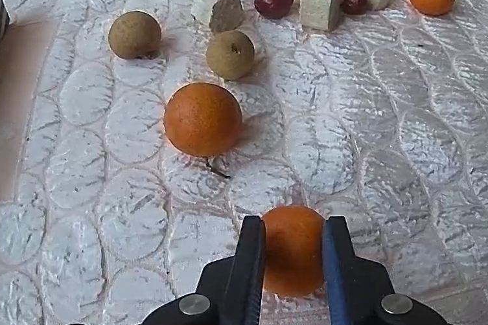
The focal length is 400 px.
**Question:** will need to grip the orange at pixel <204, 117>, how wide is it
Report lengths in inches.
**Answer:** approx. 1.2 inches

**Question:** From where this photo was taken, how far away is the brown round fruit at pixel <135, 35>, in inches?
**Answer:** approx. 7.5 inches

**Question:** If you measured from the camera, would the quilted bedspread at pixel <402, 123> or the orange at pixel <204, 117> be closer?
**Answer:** the orange

